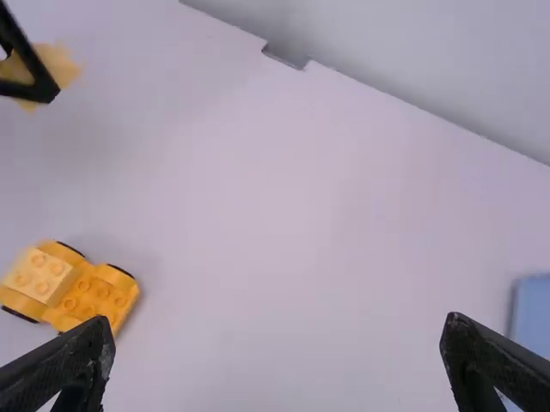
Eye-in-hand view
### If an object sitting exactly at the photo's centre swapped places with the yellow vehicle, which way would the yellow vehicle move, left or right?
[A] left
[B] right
B

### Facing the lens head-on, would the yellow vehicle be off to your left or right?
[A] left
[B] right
B

